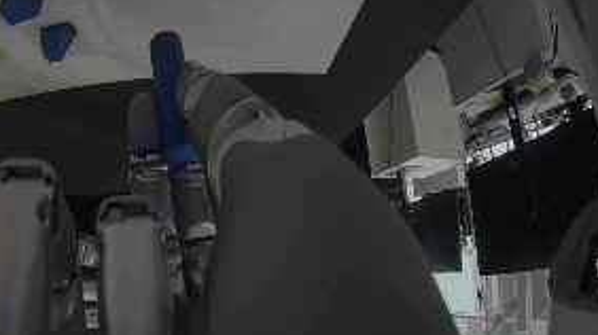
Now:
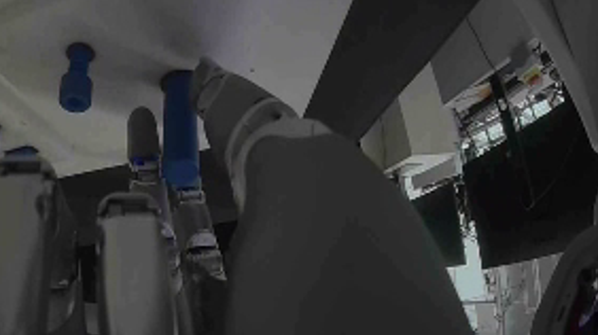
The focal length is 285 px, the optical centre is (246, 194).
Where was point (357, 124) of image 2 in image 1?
[384, 77]
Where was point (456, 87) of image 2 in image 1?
[468, 91]
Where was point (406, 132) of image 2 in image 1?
[412, 128]
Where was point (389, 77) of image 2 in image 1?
[422, 23]
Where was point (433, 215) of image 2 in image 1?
[432, 219]
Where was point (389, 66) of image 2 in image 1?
[423, 11]
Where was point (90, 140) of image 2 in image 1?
[131, 29]
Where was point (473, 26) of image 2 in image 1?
[489, 33]
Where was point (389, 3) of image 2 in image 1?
out of view
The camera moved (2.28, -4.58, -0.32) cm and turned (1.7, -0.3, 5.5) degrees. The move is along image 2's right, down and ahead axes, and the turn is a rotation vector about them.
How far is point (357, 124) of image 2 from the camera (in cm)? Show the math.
Match in image 1: (384, 77)
Lens distortion: too large to triangulate
Depth by eye ≈ 26.7 cm
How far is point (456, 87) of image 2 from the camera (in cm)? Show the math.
Match in image 1: (468, 91)
Lens distortion: too large to triangulate
Depth by eye ≈ 82.8 cm
